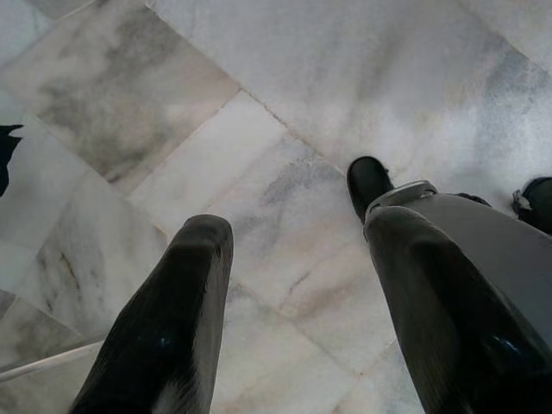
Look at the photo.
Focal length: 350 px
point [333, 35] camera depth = 59.4 cm.
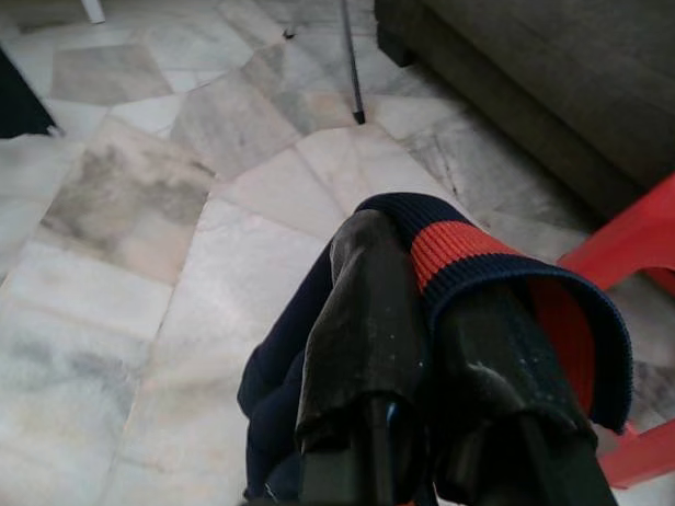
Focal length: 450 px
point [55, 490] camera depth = 65.8 cm.
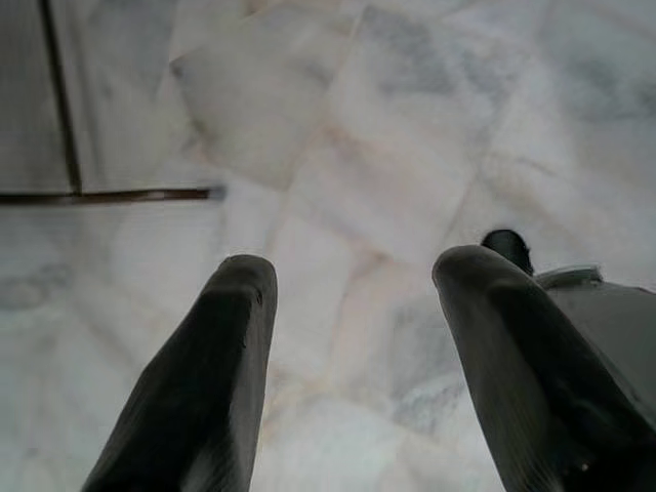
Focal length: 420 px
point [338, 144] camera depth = 68.2 cm.
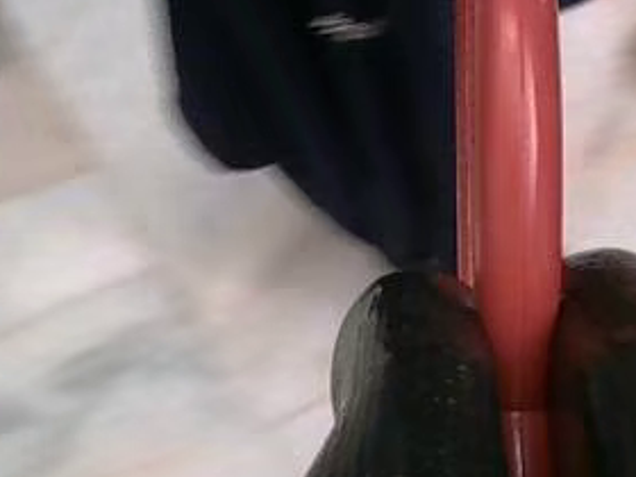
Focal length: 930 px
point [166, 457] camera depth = 84.8 cm.
